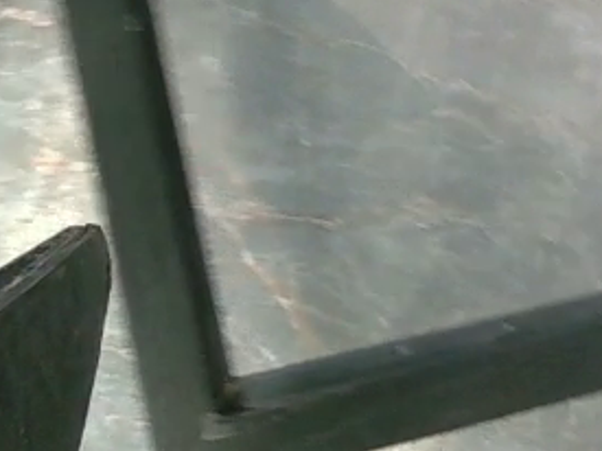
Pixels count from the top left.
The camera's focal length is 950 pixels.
* **distance camera to the surface at (331, 47) (cm):** 29.4
* **real distance the surface at (508, 290) to the surface at (290, 132) (cm):** 8.5
* **depth reading for the surface at (508, 290) (cm):** 29.7
* **lens-to-surface at (469, 250) distance (cm):** 29.7
